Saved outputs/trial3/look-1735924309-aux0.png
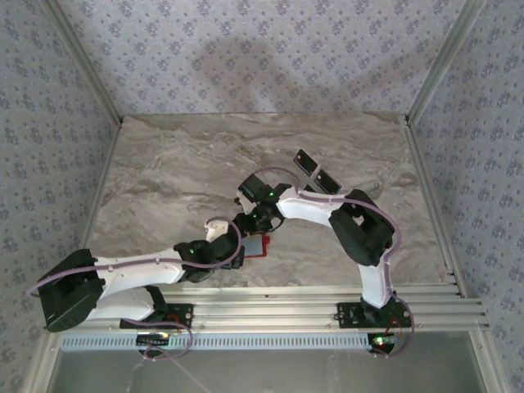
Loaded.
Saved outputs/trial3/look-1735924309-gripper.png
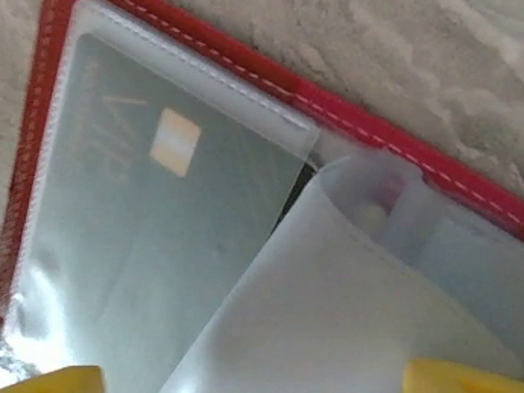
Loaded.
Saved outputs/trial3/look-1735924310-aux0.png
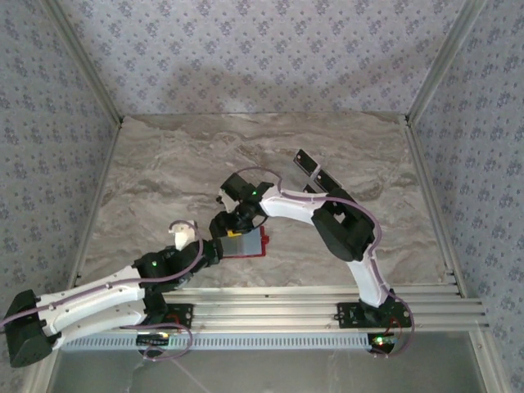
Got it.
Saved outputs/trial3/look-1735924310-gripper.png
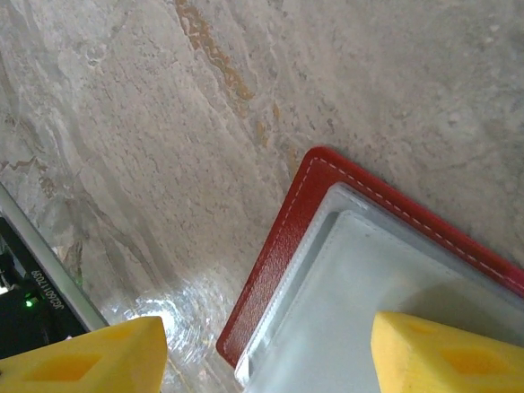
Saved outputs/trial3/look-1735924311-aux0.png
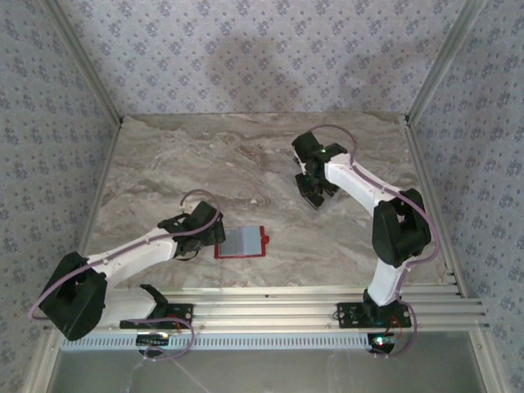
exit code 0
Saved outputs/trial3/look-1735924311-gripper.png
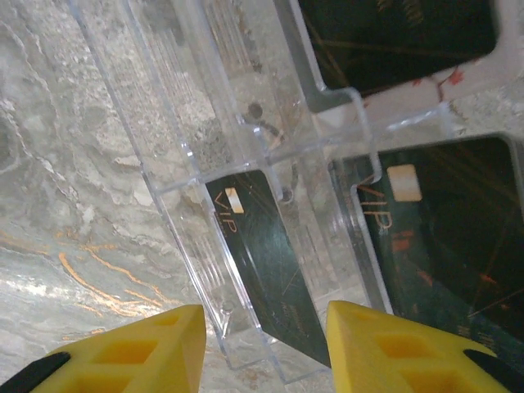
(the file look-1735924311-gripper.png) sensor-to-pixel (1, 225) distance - 16.6 centimeters
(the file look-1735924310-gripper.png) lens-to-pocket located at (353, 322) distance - 10.5 centimeters
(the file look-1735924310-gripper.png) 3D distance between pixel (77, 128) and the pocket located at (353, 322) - 17.5 centimeters
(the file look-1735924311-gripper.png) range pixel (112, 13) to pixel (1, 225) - 12.4 centimeters
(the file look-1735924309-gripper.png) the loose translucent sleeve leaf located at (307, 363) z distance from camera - 10.3 centimeters
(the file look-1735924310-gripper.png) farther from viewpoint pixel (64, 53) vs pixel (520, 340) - Pixel (64, 53)
